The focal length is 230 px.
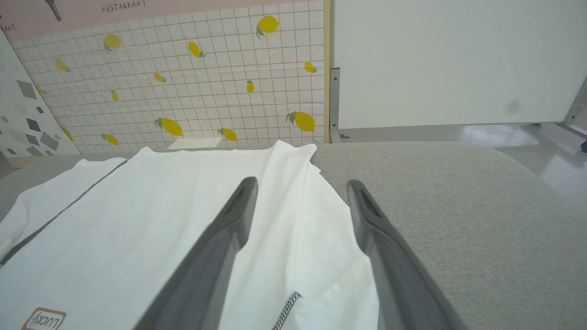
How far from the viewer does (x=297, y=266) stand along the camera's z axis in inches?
8.40

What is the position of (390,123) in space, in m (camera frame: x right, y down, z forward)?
(0.475, -0.197, 1.085)

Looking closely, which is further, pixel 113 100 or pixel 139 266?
pixel 113 100

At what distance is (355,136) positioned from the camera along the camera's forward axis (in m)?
1.140

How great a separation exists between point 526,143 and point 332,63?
3.349ft

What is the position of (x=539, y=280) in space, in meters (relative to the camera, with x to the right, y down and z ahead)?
(0.223, 0.106, 0.190)

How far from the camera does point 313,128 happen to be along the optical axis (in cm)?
93.7

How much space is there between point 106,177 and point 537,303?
587 millimetres

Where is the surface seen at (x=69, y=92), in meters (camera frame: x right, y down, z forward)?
(-0.960, -0.308, 0.936)

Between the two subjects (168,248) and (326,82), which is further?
(326,82)

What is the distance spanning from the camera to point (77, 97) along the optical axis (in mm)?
948

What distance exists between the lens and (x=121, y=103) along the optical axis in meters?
0.951

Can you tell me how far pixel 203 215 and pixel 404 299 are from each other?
0.872 ft

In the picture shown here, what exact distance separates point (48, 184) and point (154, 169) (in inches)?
7.60

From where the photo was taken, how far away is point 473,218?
0.846ft

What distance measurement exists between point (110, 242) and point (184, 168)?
0.156m

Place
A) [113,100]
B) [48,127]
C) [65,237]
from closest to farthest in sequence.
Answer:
[65,237] < [113,100] < [48,127]

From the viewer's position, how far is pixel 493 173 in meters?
0.332

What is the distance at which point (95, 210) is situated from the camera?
0.310m

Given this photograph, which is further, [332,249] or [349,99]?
[349,99]

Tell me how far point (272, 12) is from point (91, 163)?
66.3 cm

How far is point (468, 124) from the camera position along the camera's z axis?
105.4 centimetres

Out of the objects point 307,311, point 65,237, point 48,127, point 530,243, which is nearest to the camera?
point 307,311
